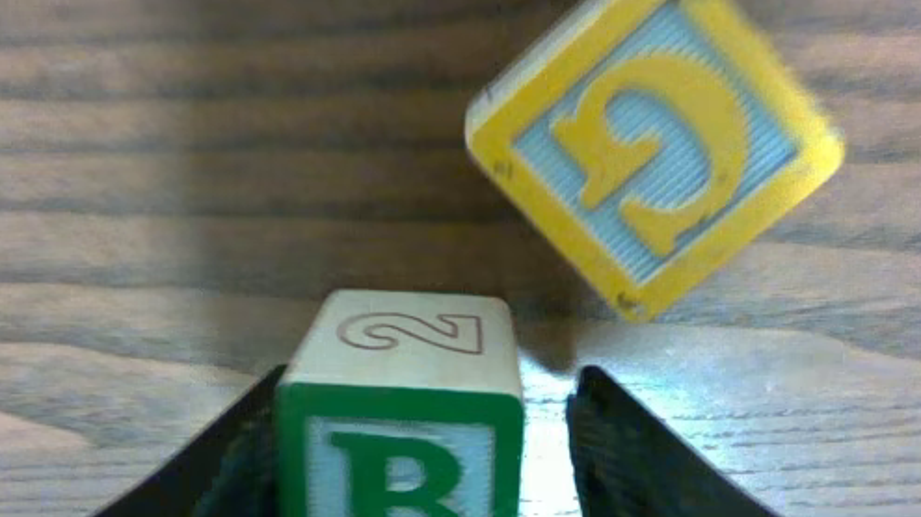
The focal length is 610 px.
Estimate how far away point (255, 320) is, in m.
0.10
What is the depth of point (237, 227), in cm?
10.1
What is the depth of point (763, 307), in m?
0.10
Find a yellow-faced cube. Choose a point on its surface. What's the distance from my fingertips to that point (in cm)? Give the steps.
Where the fingertips would meet: pixel (426, 400), depth ≈ 9.5 cm
Yellow-faced cube: pixel (654, 140), depth ≈ 6.4 cm
Forward = object depth − fingertip depth = 6.4 − 9.5 = -3.1 cm
Right of the fingertips ≈ 2.5 cm
Down from the fingertips ≈ -3.9 cm
Distance = √(forward² + right² + down²) = √((-3.1)² + 2.5² + (-3.9)²) = 5.6 cm
